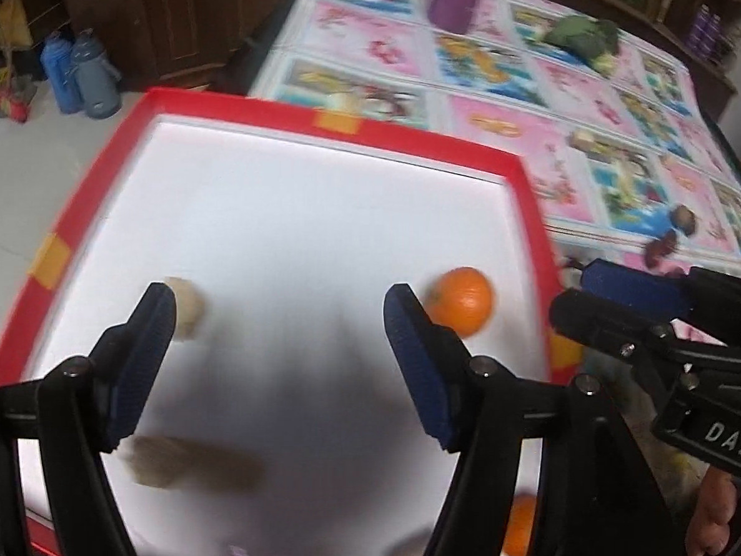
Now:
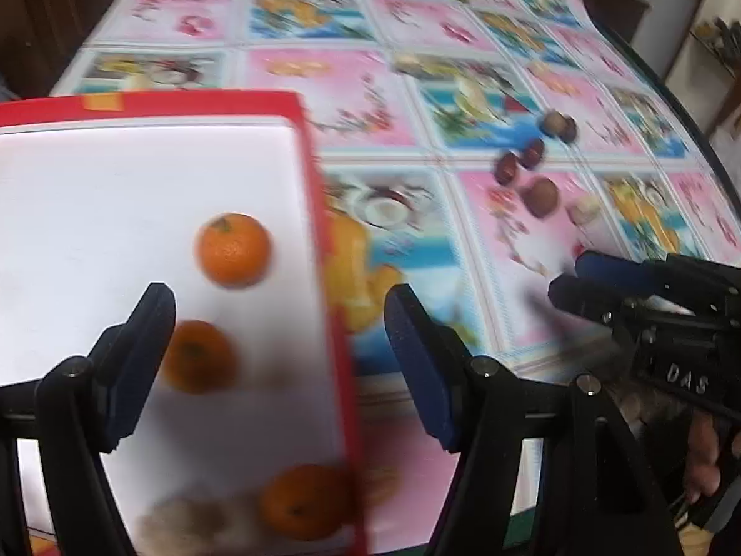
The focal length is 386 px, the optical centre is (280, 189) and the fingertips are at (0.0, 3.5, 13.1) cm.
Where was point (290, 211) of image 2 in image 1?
[512, 271]
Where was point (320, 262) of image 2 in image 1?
[546, 326]
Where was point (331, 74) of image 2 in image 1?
[522, 136]
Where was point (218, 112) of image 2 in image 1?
[452, 161]
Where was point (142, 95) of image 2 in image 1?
[380, 125]
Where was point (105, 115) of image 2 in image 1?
[334, 136]
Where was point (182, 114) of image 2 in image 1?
[415, 154]
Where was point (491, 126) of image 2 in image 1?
[639, 211]
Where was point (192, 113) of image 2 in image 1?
[426, 155]
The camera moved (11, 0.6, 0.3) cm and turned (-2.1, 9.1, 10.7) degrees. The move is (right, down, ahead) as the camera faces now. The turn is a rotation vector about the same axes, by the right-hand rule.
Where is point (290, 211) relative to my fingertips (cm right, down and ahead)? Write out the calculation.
Match in image 1: (512, 271)
Lens distortion: too large to triangulate
Estimated depth ~ 21.8 cm
Right of the camera = (x - centre x) * depth / focal length = (290 - 280) * 21.8 / 386 = 0.6 cm
Down from the camera = (y - centre y) * depth / focal length = (211 - 189) * 21.8 / 386 = 1.2 cm
From the fingertips = (right, down, depth) - fingertips = (0.6, 1.2, 21.8) - (0.0, 3.5, 13.1) = (0.6, -2.3, 8.7) cm
Between the fingers? no
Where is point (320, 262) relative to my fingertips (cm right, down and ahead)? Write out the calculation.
Match in image 1: (546, 326)
Lens distortion: too large to triangulate
Estimated depth ~ 18.1 cm
Right of the camera = (x - centre x) * depth / focal length = (320 - 280) * 18.1 / 386 = 1.9 cm
Down from the camera = (y - centre y) * depth / focal length = (262 - 189) * 18.1 / 386 = 3.4 cm
From the fingertips = (right, down, depth) - fingertips = (1.9, 3.4, 18.1) - (0.0, 3.5, 13.1) = (1.9, -0.1, 5.0) cm
Between the fingers? no
